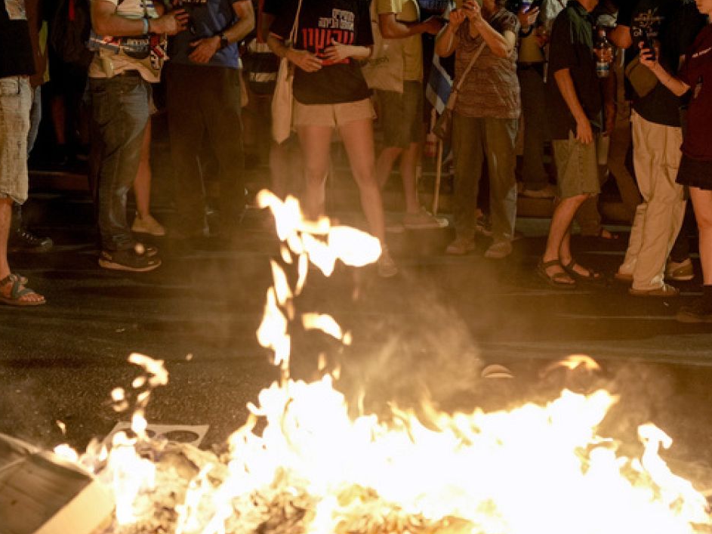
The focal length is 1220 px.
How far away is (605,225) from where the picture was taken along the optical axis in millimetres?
10876

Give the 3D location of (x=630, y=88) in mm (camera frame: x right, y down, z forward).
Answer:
(2030, -1321, 8982)

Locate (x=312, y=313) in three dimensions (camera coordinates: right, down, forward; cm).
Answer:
(-27, 29, 760)

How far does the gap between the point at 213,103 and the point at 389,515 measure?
6.12 metres

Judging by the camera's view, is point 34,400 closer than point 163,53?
Yes

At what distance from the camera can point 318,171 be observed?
8720mm

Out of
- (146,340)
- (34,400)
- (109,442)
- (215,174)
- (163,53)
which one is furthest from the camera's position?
(215,174)

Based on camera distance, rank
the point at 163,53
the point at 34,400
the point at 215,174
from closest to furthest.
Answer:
the point at 34,400, the point at 163,53, the point at 215,174

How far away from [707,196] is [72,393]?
151 inches

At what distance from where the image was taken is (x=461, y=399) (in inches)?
236

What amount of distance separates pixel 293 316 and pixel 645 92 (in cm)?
270

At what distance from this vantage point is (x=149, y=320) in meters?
7.35

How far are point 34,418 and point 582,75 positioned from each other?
457 cm

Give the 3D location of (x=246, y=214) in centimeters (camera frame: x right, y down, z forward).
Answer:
(-93, -45, 1056)

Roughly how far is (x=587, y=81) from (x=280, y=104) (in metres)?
2.16

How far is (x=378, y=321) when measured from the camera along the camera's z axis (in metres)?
7.39

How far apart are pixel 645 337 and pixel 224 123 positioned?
3967 millimetres

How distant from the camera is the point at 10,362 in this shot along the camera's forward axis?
644 centimetres

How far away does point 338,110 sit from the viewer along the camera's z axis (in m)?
8.59

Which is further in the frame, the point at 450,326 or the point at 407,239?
the point at 407,239

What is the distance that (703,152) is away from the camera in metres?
7.12

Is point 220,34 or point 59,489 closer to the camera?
point 59,489

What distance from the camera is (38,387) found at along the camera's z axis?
6049 mm
